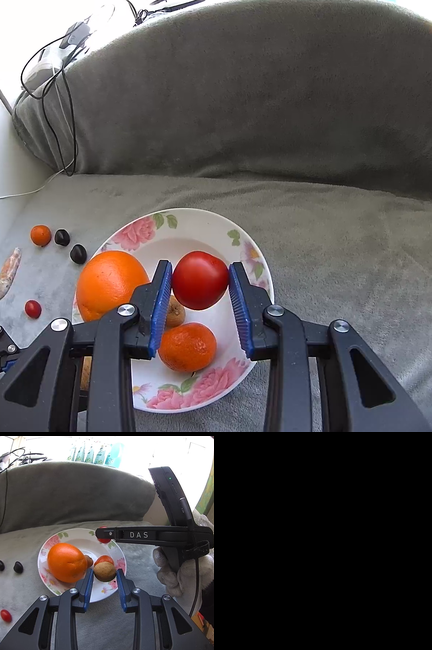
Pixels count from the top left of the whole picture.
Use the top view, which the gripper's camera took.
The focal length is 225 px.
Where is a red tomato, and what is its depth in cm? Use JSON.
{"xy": [200, 285], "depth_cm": 11.0}
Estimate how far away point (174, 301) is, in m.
0.16
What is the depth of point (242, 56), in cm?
16.0
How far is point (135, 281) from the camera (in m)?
0.15
